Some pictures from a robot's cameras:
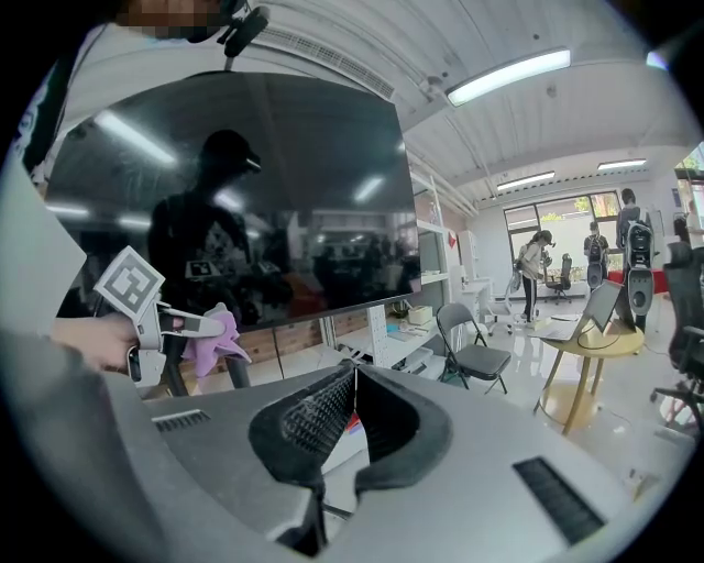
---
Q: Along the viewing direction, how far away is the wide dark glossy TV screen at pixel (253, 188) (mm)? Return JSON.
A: {"answer_mm": 275}
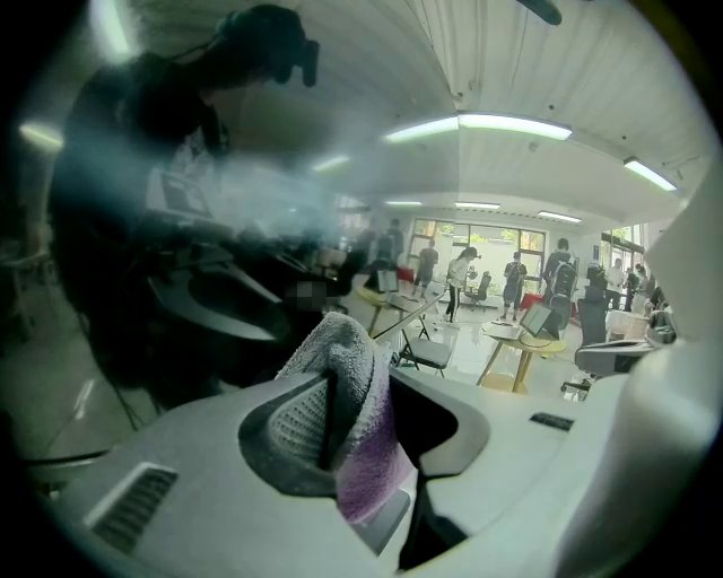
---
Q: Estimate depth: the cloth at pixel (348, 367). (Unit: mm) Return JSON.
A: {"answer_mm": 92}
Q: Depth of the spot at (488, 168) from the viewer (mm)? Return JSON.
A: {"answer_mm": 2265}
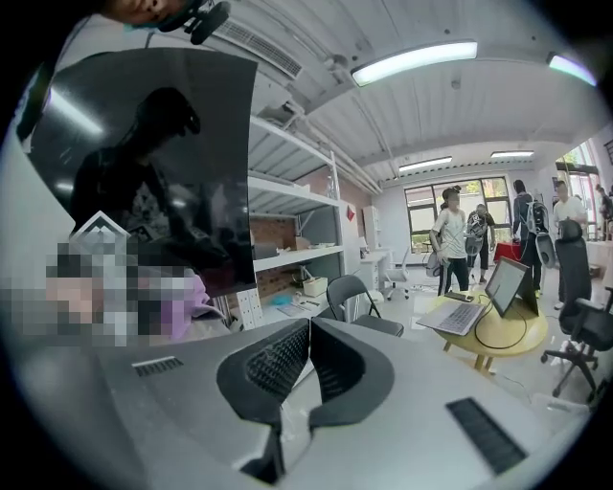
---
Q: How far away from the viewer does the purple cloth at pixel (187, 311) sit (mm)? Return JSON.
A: {"answer_mm": 163}
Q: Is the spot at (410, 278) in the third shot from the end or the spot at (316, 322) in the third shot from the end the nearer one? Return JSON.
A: {"answer": "spot at (410, 278) in the third shot from the end"}
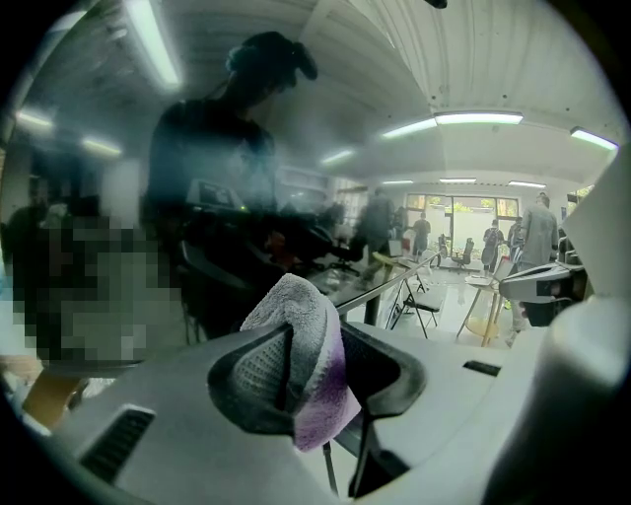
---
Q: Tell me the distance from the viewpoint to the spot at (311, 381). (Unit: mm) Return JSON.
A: {"answer_mm": 68}
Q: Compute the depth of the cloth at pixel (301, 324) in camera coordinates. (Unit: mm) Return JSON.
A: {"answer_mm": 87}
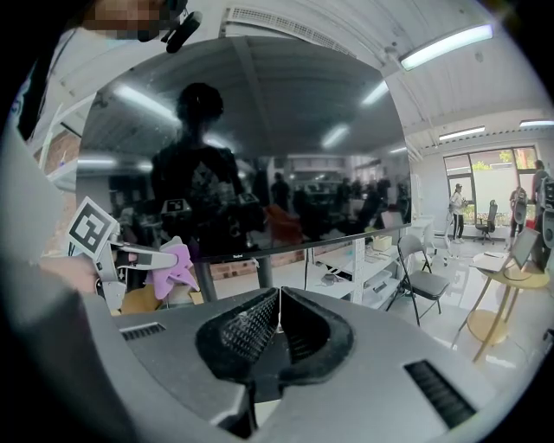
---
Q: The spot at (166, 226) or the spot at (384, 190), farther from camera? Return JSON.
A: {"answer": "spot at (384, 190)"}
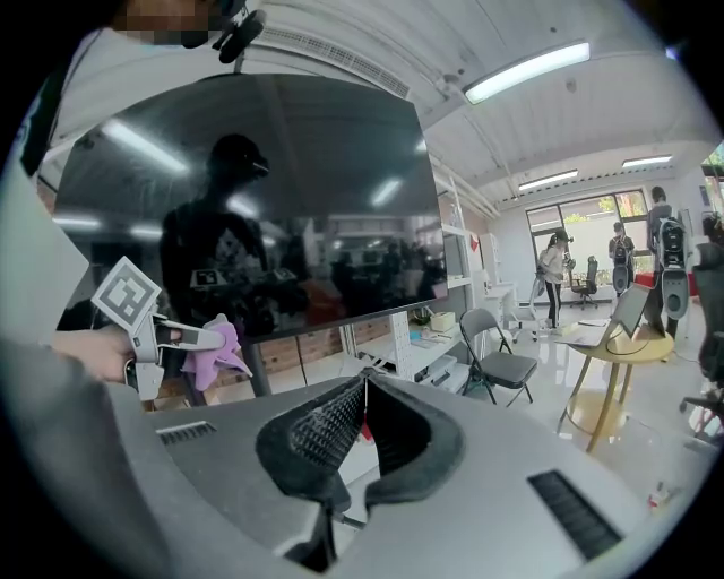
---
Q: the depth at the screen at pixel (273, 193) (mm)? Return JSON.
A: {"answer_mm": 280}
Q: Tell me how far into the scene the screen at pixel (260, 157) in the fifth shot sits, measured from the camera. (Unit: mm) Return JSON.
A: {"answer_mm": 257}
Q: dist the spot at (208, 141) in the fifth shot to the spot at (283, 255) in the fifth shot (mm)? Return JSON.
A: {"answer_mm": 1174}
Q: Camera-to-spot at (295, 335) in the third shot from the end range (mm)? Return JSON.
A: {"answer_mm": 85}
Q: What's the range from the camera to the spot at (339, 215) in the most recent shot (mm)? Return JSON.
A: {"answer_mm": 338}
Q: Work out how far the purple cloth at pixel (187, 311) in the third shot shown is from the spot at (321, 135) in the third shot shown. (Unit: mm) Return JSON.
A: {"answer_mm": 2263}
